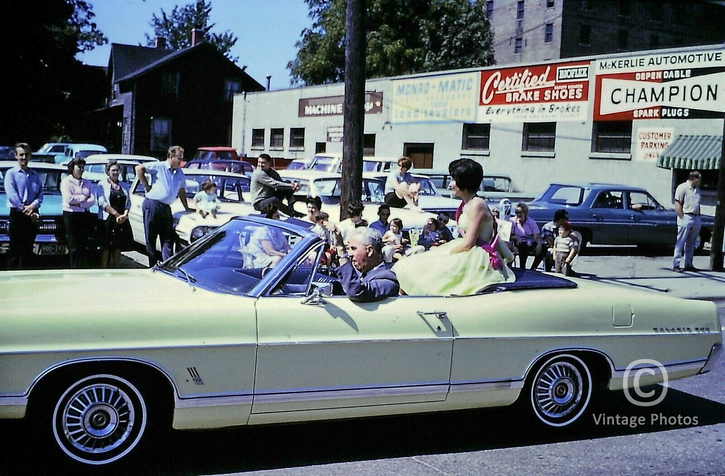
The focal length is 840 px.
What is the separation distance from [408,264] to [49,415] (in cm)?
243

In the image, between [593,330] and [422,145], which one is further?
[422,145]

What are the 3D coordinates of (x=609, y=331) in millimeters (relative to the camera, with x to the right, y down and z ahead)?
(1596, 604, 5438)

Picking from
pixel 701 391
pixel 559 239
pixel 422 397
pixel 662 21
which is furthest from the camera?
pixel 662 21

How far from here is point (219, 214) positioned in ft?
38.6

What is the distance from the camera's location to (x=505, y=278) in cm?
557

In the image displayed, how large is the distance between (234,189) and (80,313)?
30.8 feet

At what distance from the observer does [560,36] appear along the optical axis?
5694 cm

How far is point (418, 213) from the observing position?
12461 mm

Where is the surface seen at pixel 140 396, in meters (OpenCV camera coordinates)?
(-1.13, 0.81, 4.27)

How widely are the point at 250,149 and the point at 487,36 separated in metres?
17.5

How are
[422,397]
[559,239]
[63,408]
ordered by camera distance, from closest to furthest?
1. [63,408]
2. [422,397]
3. [559,239]

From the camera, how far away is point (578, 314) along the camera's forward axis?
5383mm

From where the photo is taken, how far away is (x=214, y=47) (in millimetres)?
50906

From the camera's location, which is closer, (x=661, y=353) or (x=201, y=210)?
(x=661, y=353)

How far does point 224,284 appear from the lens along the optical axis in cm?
487

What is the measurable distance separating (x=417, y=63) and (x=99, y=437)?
47678mm

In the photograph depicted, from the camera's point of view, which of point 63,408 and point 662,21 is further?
point 662,21

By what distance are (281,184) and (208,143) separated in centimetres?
4117

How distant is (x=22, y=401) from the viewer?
13.1 ft

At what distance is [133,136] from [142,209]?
125ft

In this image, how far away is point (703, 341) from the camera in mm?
5770

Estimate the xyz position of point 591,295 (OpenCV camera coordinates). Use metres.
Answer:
(1.51, 0.38, 5.56)
